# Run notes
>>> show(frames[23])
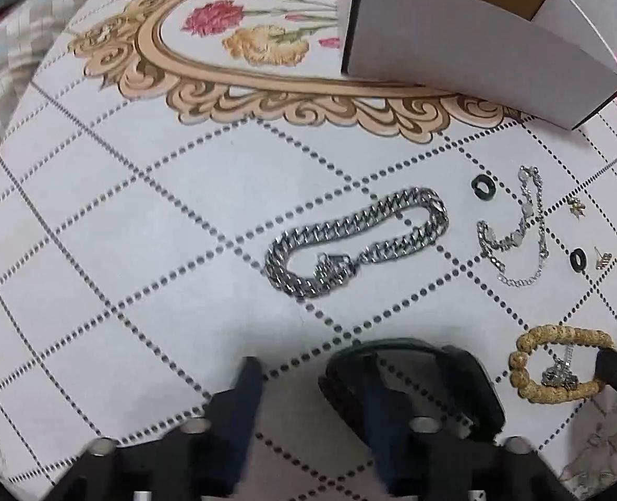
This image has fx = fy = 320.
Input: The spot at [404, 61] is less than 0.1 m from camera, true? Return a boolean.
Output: False
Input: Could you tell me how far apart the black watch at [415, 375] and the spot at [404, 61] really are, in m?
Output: 0.157 m
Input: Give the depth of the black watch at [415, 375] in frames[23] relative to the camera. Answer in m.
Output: About 0.123 m.
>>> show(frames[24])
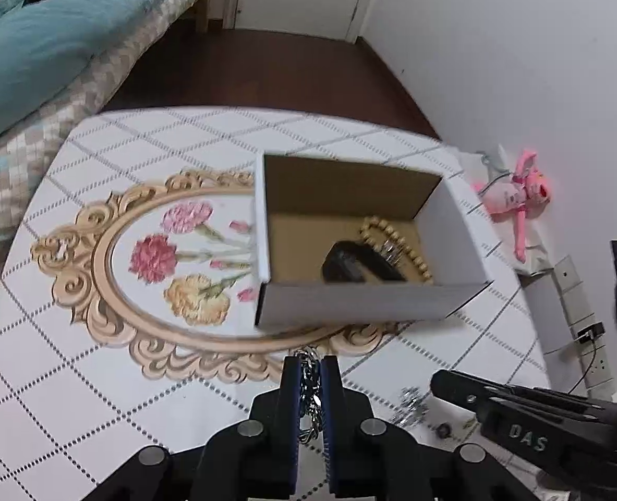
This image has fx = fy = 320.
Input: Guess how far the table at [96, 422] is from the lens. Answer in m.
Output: Its depth is about 0.163 m.
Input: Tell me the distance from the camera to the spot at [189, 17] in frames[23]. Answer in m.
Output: It's 0.173 m away.
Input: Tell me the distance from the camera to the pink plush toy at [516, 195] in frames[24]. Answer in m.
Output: I'd say 0.721 m.
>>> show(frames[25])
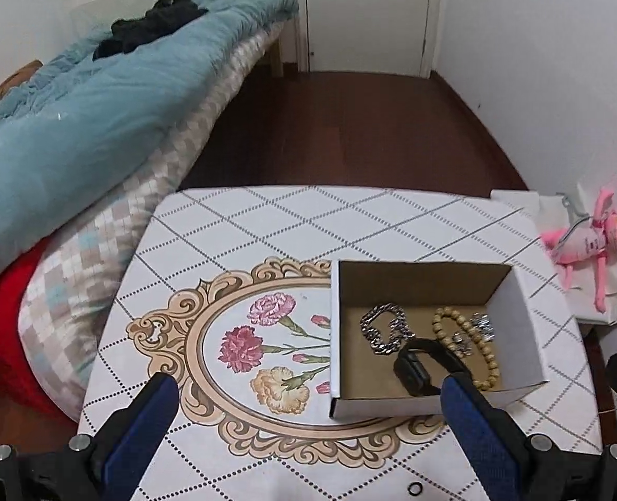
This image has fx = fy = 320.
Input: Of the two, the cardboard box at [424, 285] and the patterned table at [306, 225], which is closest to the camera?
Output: The nearer one is the cardboard box.
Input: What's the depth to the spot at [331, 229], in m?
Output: Around 0.385 m.
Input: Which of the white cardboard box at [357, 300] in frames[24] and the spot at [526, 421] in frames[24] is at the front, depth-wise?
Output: It looks like the spot at [526, 421] in frames[24] is nearer.
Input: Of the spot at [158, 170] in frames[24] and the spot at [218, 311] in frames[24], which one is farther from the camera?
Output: Farther: the spot at [158, 170] in frames[24]
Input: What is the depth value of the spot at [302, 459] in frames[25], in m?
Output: 0.221 m from the camera.
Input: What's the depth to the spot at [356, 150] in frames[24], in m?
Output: That's 0.388 m.
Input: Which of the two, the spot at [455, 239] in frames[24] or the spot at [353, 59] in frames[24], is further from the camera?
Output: The spot at [353, 59] in frames[24], by depth.
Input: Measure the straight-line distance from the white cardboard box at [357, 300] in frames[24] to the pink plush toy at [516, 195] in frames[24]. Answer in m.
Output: Roughly 0.756 m in a straight line.
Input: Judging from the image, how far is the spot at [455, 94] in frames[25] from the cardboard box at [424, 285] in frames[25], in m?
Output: They're about 1.829 m apart.
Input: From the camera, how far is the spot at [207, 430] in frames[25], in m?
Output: I'd estimate 0.236 m.
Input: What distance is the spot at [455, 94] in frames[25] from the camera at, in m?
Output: 1.621 m, roughly.
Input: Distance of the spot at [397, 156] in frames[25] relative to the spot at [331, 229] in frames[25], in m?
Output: ~1.012 m
